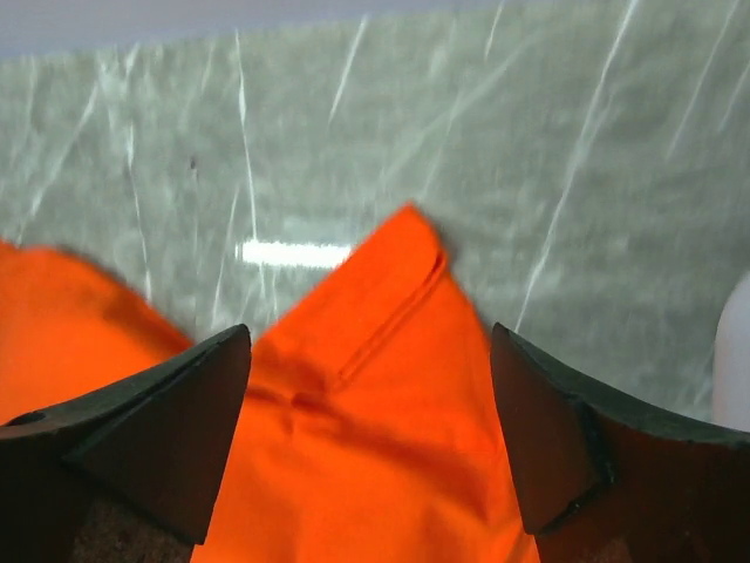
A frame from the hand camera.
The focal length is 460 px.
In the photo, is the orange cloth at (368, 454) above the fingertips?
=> no
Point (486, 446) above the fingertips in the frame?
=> no
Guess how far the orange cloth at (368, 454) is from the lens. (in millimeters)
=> 278 millimeters
